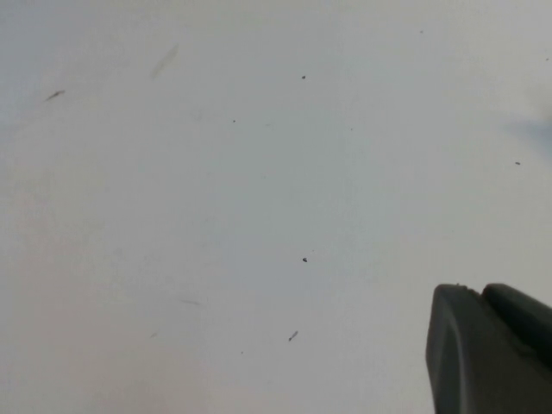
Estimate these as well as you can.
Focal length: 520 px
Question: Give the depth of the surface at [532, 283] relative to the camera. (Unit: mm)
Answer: 273 mm

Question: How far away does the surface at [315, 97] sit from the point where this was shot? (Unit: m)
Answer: 0.411 m

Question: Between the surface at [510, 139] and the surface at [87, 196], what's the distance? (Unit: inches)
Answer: 11.2 in

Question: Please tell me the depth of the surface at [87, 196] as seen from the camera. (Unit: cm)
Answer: 33.0 cm

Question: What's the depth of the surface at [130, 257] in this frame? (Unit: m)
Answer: 0.292 m

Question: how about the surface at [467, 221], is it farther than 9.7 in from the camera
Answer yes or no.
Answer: yes

